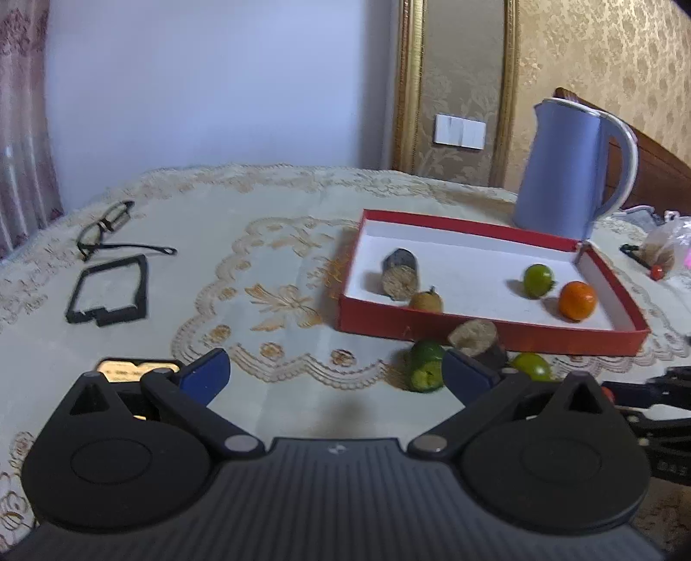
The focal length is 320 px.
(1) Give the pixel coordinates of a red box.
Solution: (525, 338)
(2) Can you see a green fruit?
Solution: yes
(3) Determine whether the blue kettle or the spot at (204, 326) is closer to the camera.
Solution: the spot at (204, 326)
